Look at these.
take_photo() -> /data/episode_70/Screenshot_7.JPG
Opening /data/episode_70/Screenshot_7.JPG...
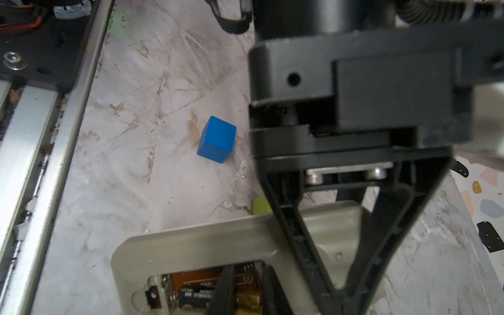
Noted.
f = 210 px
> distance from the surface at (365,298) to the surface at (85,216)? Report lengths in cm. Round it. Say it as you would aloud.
Nineteen centimetres
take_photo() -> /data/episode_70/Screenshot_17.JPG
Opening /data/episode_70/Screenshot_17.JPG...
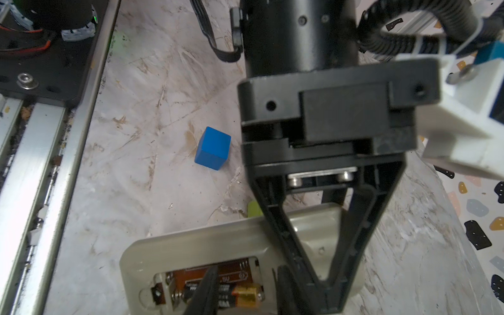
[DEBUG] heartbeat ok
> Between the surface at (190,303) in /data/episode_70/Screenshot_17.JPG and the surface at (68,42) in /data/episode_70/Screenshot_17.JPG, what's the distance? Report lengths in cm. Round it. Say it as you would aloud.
Twenty-eight centimetres
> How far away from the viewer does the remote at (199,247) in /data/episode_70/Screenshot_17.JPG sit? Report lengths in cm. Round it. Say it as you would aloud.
Eleven centimetres
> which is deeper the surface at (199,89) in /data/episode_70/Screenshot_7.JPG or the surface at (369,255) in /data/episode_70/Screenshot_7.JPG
The surface at (199,89) in /data/episode_70/Screenshot_7.JPG
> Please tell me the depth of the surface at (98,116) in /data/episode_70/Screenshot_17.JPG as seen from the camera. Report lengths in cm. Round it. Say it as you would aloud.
Twenty-one centimetres
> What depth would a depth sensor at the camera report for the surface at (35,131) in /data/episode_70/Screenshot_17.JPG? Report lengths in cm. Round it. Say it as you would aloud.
Eighteen centimetres
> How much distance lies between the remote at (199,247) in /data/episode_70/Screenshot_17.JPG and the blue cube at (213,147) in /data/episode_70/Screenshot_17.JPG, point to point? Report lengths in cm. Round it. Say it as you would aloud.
Thirteen centimetres
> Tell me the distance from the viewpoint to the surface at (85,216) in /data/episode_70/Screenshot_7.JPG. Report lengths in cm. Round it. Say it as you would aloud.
Sixteen centimetres
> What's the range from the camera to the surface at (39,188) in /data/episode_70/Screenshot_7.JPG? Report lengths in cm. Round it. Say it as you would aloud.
Sixteen centimetres
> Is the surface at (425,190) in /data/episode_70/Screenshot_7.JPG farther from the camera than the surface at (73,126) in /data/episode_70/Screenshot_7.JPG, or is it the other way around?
The surface at (73,126) in /data/episode_70/Screenshot_7.JPG
